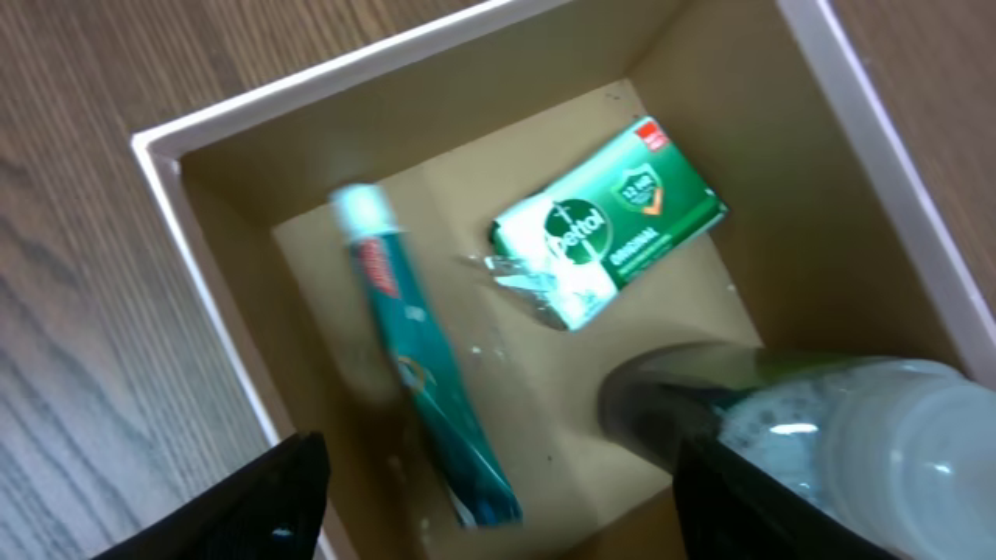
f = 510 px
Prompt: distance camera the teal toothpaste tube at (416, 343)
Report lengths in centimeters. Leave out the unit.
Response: 19.4

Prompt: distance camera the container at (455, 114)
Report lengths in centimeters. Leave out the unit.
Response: 18.6

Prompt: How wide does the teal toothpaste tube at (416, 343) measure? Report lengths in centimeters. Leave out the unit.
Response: 2.2

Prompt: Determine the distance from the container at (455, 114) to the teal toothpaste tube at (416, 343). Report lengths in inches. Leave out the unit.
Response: 3.4

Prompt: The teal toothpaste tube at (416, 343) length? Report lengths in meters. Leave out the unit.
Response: 0.147

